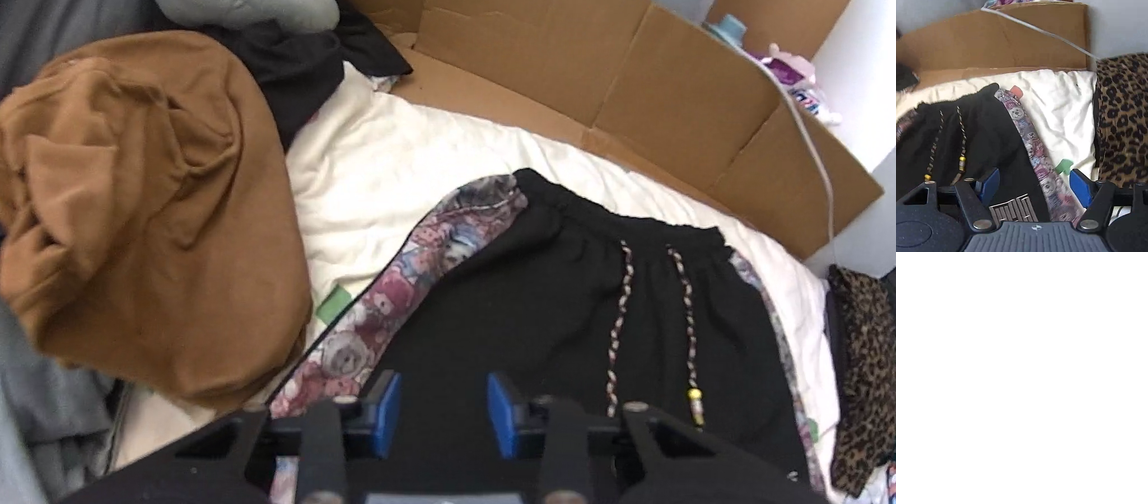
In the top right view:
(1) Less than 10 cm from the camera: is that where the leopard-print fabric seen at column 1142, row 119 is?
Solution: no
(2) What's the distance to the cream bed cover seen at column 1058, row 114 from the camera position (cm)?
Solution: 41.9 cm
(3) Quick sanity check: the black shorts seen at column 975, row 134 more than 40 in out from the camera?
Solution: no
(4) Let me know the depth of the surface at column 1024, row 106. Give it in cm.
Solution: 45.6 cm
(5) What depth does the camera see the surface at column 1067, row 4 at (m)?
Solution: 0.337 m
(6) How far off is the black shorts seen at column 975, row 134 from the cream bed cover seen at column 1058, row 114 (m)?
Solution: 0.203 m
